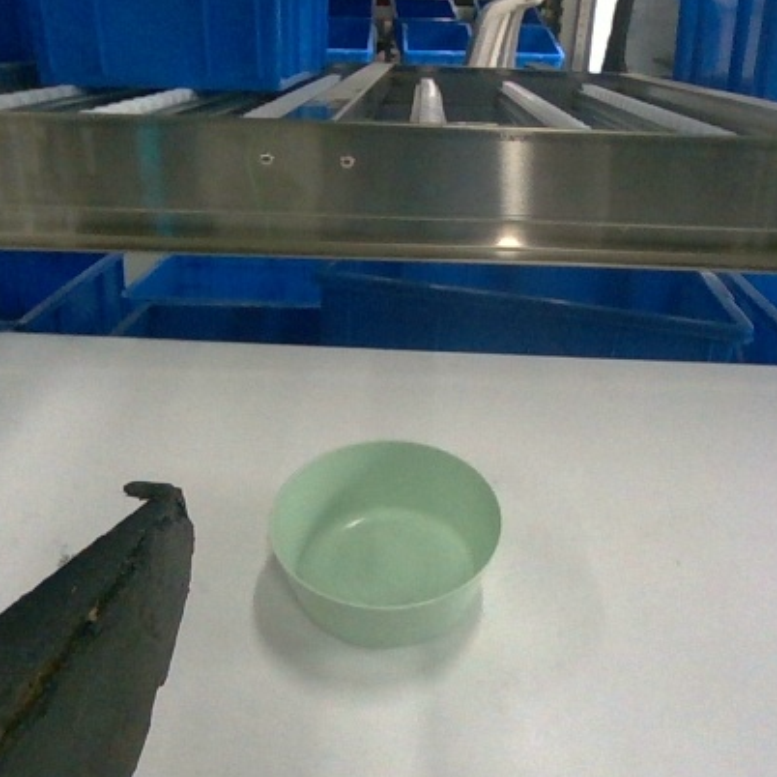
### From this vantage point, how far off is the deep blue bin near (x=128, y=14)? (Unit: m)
0.940 m

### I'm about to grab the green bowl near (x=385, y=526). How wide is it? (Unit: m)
0.118 m

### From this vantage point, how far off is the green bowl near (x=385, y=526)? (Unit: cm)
44.7 cm

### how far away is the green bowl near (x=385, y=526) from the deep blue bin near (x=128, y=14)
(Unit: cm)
79.3 cm

